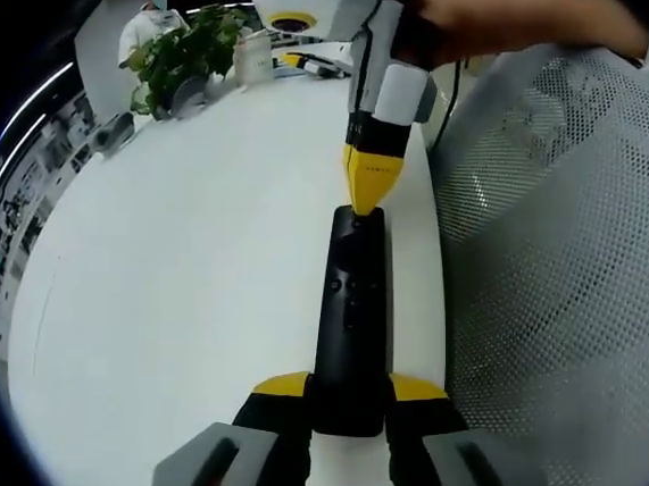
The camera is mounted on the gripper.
- Need to know the nearer one: the white cup near (254, 59) or point (506, 149).
Options: point (506, 149) | the white cup near (254, 59)
- point (506, 149)
- What is the direct line distance between point (348, 333) and point (451, 299)?
Options: 25 mm | 79 mm | 45 mm | 140 mm
- 79 mm
- How much more distant from the viewpoint is point (250, 88) than the white table near (202, 281)?
Options: 66 mm | 598 mm | 138 mm | 287 mm
- 287 mm
- How far is the white cup near (254, 59) to the long black remote control near (350, 303)?
Options: 557 mm | 1055 mm | 3780 mm | 1997 mm
- 557 mm
